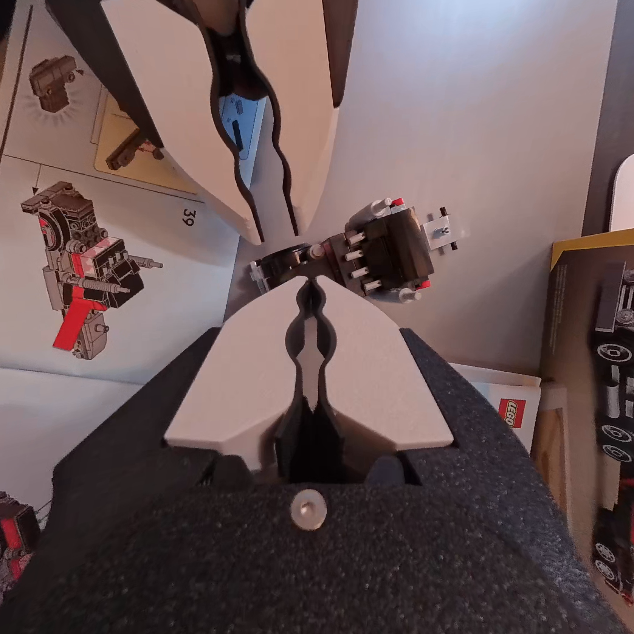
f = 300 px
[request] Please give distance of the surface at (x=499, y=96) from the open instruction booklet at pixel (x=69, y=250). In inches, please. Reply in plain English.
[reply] The straight-line distance between the surface at (x=499, y=96) and the open instruction booklet at pixel (x=69, y=250) is 11.1 in.
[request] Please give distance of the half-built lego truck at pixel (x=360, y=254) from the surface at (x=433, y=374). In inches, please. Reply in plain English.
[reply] The straight-line distance between the half-built lego truck at pixel (x=360, y=254) and the surface at (x=433, y=374) is 2.9 in.
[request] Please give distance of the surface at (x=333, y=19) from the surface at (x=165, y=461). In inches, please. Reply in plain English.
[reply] The straight-line distance between the surface at (x=333, y=19) and the surface at (x=165, y=461) is 5.4 in.
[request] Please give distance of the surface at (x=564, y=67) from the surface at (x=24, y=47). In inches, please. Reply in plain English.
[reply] The straight-line distance between the surface at (x=564, y=67) and the surface at (x=24, y=47) is 13.1 in.
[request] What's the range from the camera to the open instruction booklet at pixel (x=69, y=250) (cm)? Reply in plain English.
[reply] In this image, the depth of the open instruction booklet at pixel (x=69, y=250) is roughly 15.5 cm.
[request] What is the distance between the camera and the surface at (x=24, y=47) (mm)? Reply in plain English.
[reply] Measured from the camera, the surface at (x=24, y=47) is 143 mm away.
